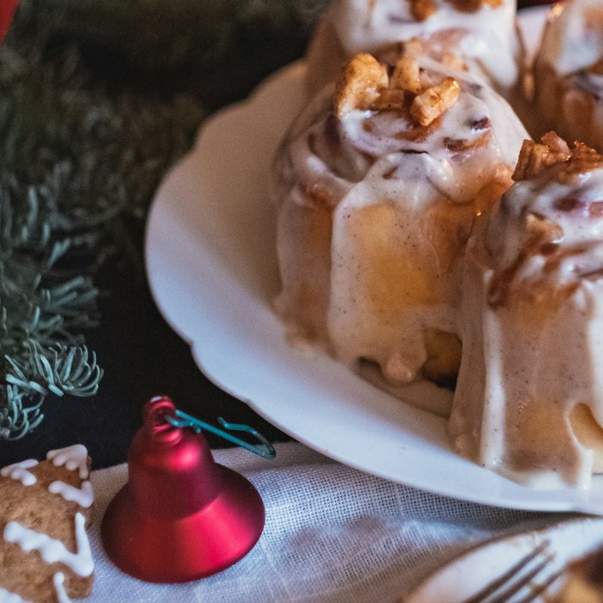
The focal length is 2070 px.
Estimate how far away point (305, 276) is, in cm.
47.5
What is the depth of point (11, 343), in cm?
47.8
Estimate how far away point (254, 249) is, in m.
0.50
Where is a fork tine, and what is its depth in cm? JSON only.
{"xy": [485, 591], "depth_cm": 40.0}
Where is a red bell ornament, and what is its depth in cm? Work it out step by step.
Pixel: (178, 506)
Endpoints: (157, 397), (194, 579)
Apparent span = √((194 − 157)² + (579 − 397)²) = 186 px
Real span ≈ 3.9 cm
Distance from the camera = focal length × real span / apparent span = 2070 × 3.9 / 186 = 43.4 cm
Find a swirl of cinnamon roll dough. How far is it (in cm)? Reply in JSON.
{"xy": [594, 327], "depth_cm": 41.9}
